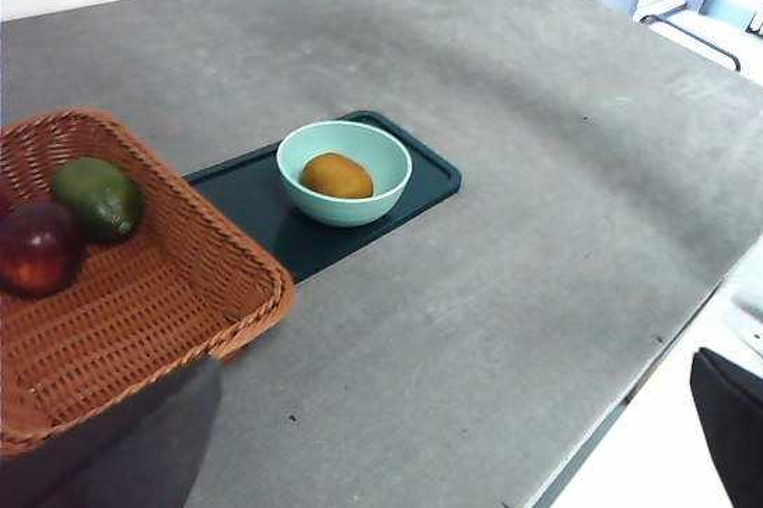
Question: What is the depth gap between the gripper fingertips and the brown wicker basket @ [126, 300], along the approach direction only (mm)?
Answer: 320 millimetres forward.

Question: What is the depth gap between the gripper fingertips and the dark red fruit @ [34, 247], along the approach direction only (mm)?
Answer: 295 millimetres forward.

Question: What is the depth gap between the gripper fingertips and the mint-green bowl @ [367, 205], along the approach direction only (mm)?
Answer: 422 millimetres forward.

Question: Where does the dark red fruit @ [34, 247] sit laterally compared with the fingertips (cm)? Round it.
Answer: 29 centimetres to the left, approximately.

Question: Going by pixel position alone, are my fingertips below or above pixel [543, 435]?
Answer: The fingertips appear above pixel [543, 435] in the image.

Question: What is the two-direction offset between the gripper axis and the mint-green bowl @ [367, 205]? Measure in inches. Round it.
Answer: The in-plane displacement from the gripper axis to the mint-green bowl @ [367, 205] amounts to 3 inches to the left and 5 inches down.

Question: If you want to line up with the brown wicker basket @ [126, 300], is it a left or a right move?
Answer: That's left.

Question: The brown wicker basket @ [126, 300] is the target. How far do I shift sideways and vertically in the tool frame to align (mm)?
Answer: Go 249 millimetres to the left and 155 millimetres down.

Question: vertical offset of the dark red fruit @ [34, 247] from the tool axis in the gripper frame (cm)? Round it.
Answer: The up/down offset of the dark red fruit @ [34, 247] from the tool axis, in the tool frame, is 10 centimetres down.

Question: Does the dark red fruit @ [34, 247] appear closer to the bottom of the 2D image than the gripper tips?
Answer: No.

